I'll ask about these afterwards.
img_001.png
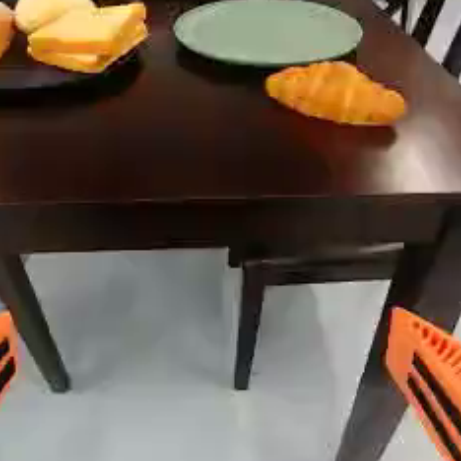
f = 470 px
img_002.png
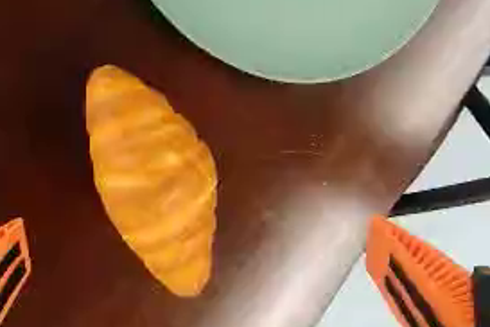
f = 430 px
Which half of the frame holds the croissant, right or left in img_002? left
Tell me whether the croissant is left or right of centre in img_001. right
